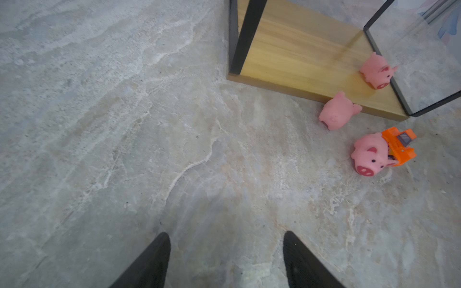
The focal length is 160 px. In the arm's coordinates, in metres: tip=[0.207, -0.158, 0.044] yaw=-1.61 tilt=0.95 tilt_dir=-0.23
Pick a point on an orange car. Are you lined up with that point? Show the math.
Orange car: pixel (399, 147)
Spot straight below the gripper: (213, 238)
Offset right in the picture ≈ 0.223 m
Offset up in the picture ≈ 0.089 m
Picture right, in the arm's axes = (cos(yaw), sin(yaw)) = (cos(-1.61), sin(-1.61)) = (-0.039, -0.999)
Picture up, in the arm's axes = (-sin(yaw), cos(yaw)) = (0.999, -0.039)
Move = offset right · picture right + offset up · picture up = 0.223 · (-0.039, -0.999) + 0.089 · (0.999, -0.039) = (0.080, -0.226) m
New position = tip + move = (0.207, -0.158) + (0.080, -0.226) = (0.287, -0.384) m
Length of the move = √(0.080² + (-0.226)²) = 0.240 m
Lined up (within 0.02 m)? 0.240 ≥ 0.02, so no
